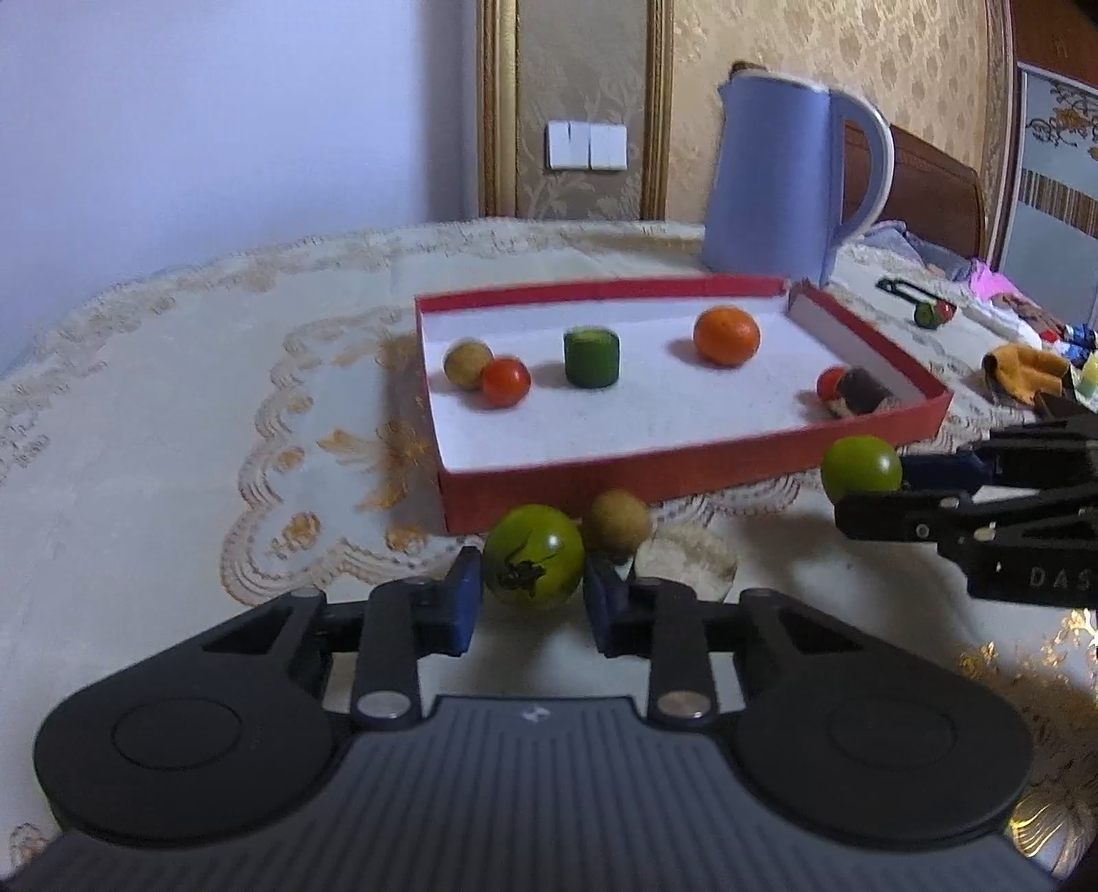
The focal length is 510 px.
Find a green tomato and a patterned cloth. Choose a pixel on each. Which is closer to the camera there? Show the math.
Green tomato: at (535, 549), depth ≈ 14.0 cm
Patterned cloth: at (146, 499), depth ≈ 20.5 cm
Compare the depths: 14.0 < 20.5
Closer: green tomato
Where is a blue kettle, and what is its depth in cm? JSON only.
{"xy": [775, 202], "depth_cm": 42.7}
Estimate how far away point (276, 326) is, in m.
0.37
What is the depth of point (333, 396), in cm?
28.1
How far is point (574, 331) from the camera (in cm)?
28.3
